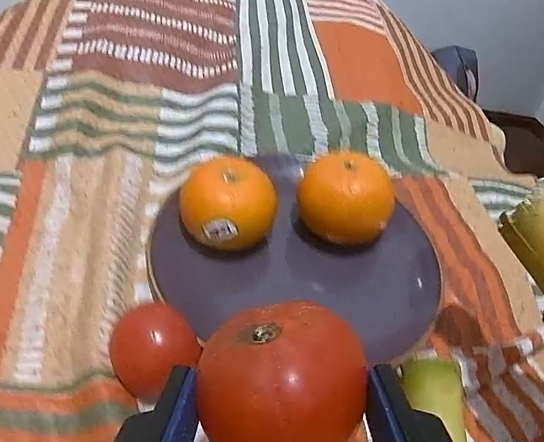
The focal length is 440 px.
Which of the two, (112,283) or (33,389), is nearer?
(33,389)

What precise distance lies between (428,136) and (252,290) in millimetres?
314

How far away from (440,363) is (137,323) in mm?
153

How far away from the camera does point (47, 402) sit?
195 millimetres

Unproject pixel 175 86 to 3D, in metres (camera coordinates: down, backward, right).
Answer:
(-0.133, -0.407, -0.094)

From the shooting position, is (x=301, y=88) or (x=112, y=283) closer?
(x=112, y=283)

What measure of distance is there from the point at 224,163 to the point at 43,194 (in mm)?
147

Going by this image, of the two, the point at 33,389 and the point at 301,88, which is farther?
the point at 301,88

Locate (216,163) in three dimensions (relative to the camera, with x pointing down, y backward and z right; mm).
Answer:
(-37, -276, -35)

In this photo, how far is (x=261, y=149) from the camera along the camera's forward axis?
1.254 feet

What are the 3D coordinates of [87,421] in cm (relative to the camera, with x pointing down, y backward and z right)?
(9.6, -18.3, -9.2)

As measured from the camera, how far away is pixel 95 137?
342 mm

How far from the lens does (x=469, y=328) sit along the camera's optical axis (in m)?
0.258

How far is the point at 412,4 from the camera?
1364mm

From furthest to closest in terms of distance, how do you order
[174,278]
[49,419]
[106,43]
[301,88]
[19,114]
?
[301,88]
[106,43]
[19,114]
[174,278]
[49,419]

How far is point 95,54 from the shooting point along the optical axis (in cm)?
37.7

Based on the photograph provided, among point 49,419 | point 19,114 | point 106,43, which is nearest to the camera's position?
point 49,419

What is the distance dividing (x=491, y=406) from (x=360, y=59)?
1.398ft

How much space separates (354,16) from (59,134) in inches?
17.62

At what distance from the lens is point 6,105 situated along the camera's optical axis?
32.8cm

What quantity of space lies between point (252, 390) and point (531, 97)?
7.618ft

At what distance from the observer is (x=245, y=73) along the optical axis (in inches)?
16.87

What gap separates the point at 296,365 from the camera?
99 millimetres
